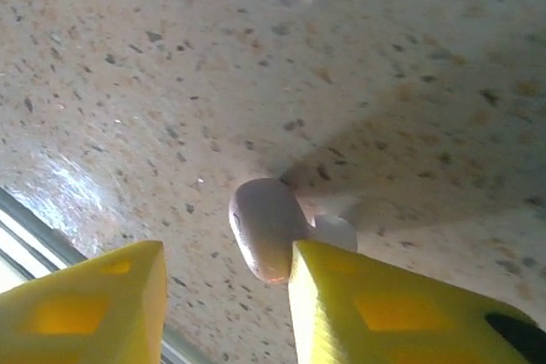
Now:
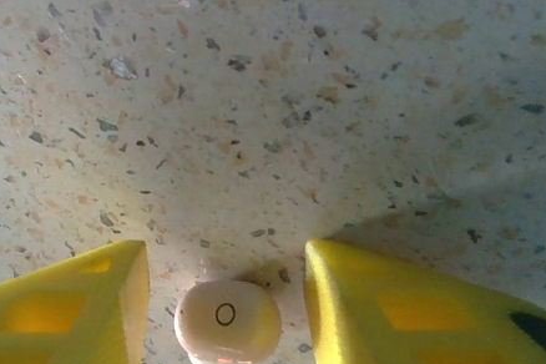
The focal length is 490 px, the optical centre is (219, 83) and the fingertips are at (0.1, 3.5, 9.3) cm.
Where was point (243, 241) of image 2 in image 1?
[279, 137]
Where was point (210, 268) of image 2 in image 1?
[260, 173]
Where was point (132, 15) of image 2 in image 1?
out of view
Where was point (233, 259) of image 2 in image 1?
[276, 160]
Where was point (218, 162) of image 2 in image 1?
[241, 55]
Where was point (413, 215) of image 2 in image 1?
[422, 82]
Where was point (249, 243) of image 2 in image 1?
[285, 139]
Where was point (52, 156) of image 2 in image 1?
[124, 75]
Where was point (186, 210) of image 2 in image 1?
[228, 110]
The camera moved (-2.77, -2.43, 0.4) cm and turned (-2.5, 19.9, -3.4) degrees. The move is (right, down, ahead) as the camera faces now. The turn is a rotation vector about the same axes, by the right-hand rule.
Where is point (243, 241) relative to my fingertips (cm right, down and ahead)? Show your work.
In image 1: (279, 137)
Lens distortion: small
With the camera's turn undone = (279, 137) rotated by (2.5, -19.9, 3.4) degrees = (104, 114)
Disparity in x = 104 − 243 = -139 px
Pixels from centre = 104 − 219 = -115 px
Depth = (focal length × move right − pixels from centre × move ahead) / disparity = (490 × (-2.77) − (-115) × 0.4) / (-139) = (-1357.3 − (-46)) / (-139) = -1311.3 / (-139) = 9.4 cm
Right of the camera = (x − centre x) × depth / focal length = (243 − 219) × 9.4 / 490 = 0.5 cm
Down from the camera = (y − centre y) × depth / focal length = (241 − 83) × 9.4 / 490 = 3.0 cm
Offset = (right, down, depth) − fingertips = (0.5, 3.0, 9.4) − (0.1, 3.5, 9.3) = (0.4, -0.5, 0.1) cm
Between the fingers? yes
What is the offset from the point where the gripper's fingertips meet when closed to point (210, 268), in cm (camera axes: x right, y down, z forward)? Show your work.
In image 1: (260, 173)
Lens distortion: small
With the camera's turn undone = (260, 173) rotated by (2.5, -19.9, 3.4) degrees = (82, 151)
Disparity in x = 82 − 210 = -128 px
Pixels from centre = 82 − 219 = -137 px
Depth = (focal length × move right − pixels from centre × move ahead) / disparity = (490 × (-2.77) − (-137) × 0.4) / (-128) = (-1357.3 − (-54.8)) / (-128) = -1302.5 / (-128) = 10.2 cm
Right of the camera = (x − centre x) × depth / focal length = (210 − 219) × 10.2 / 490 = -0.2 cm
Down from the camera = (y − centre y) × depth / focal length = (268 − 83) × 10.2 / 490 = 3.9 cm
Offset = (right, down, depth) − fingertips = (-0.2, 3.9, 10.2) − (0.1, 3.5, 9.3) = (-0.3, 0.4, 0.9) cm
Between the fingers? maybe
